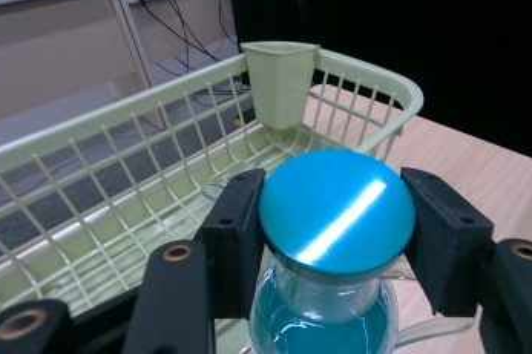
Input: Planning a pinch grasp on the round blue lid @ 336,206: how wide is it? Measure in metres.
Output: About 0.04m
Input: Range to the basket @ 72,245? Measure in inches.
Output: About 13in
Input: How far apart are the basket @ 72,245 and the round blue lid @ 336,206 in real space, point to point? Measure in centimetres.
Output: About 36cm
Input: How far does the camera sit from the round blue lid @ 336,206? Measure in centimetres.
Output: About 8cm
